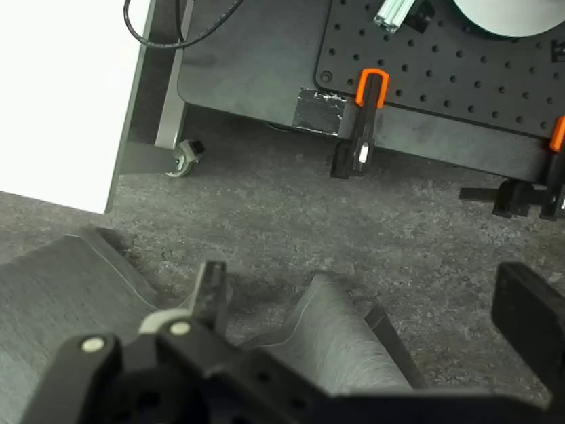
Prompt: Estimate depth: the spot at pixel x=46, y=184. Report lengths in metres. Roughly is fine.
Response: About 0.5m.

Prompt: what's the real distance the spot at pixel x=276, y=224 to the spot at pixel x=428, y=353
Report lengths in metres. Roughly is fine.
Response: About 0.5m apart.

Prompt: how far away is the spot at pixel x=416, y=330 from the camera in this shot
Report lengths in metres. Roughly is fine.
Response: About 1.3m from the camera.

